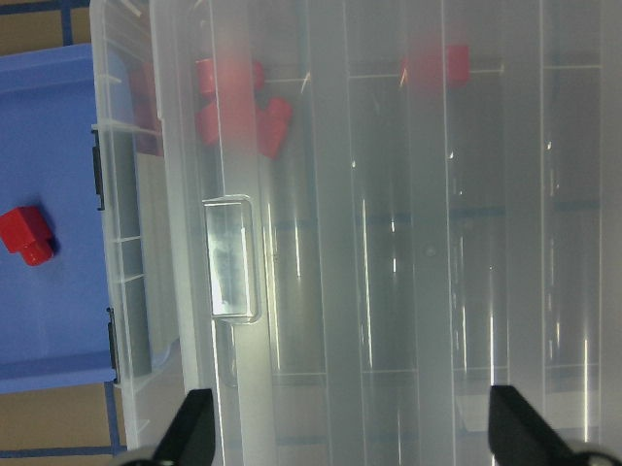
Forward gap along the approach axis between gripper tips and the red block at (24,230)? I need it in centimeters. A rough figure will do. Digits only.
28

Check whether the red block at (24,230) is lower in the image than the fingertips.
no

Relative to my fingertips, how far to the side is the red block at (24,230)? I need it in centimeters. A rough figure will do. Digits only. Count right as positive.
-30

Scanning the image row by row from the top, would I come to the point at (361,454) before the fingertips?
no

